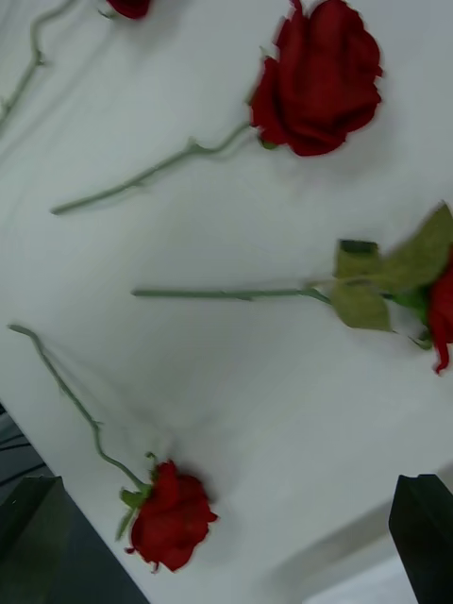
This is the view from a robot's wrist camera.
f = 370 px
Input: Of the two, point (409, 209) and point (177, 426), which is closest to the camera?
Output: Point (409, 209)
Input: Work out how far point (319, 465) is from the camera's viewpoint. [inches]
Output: 12.5 inches
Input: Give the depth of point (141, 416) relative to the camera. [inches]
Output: 14.9 inches
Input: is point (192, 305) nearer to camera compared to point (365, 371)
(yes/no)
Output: No
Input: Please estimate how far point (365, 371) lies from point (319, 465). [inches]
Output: 3.7 inches
